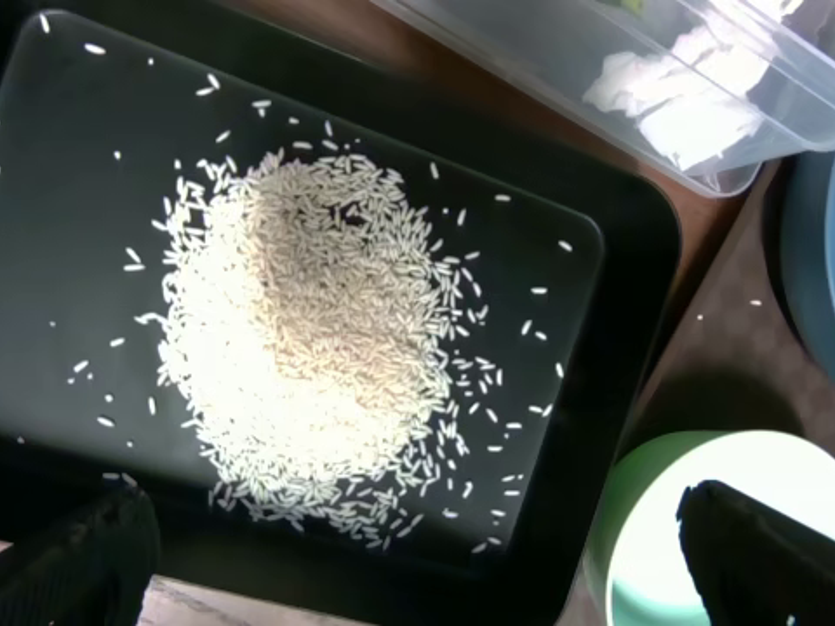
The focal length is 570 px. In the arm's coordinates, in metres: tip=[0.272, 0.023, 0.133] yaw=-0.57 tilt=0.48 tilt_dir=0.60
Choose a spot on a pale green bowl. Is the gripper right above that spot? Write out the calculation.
Pale green bowl: at (764, 461)
Where the gripper would land: (343, 390)
Offset right in the picture ≈ 0.175 m
Offset up in the picture ≈ -0.029 m
Picture right, in the arm's axes = (cos(yaw), sin(yaw)) = (cos(-0.57), sin(-0.57)) = (0.842, -0.540)
Picture up, in the arm's axes = (-sin(yaw), cos(yaw)) = (0.540, 0.842)
Move = offset right × picture right + offset up × picture up = 0.175 × (0.842, -0.540) + (-0.029) × (0.540, 0.842) = (0.132, -0.119) m
Target = tip + move = (0.272, 0.023) + (0.132, -0.119) = (0.404, -0.096) m
Distance to move = √(0.132² + (-0.119)²) = 0.178 m
Lined up (within 0.02 m)? 0.178 ≥ 0.02, so no
